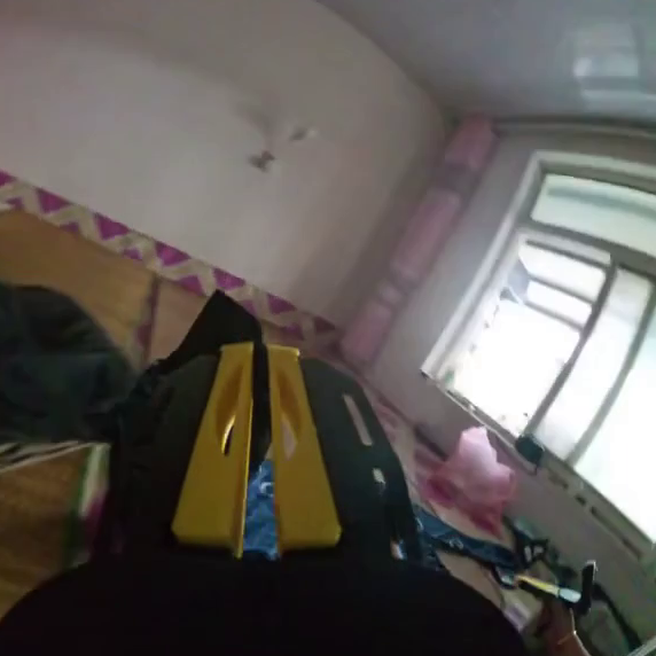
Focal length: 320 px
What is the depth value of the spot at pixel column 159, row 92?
1.84 m
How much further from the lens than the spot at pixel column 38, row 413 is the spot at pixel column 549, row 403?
1.45 m
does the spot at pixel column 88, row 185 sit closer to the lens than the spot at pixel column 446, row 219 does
yes
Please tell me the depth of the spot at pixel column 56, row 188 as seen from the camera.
1.67 m
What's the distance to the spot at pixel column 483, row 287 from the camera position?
2.54 m
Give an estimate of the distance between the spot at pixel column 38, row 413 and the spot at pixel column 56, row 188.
2.24 m
